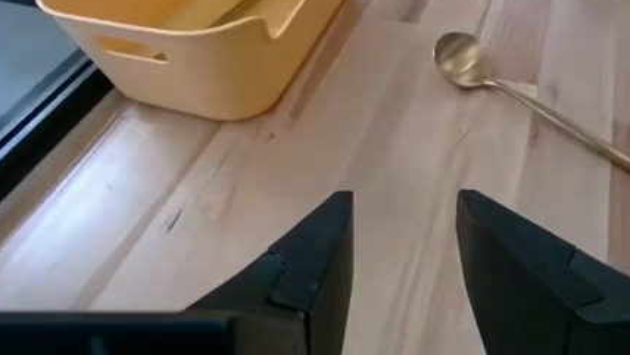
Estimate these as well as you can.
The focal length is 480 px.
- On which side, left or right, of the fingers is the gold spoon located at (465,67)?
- Right, I think.
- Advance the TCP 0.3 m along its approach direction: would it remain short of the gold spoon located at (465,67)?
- no
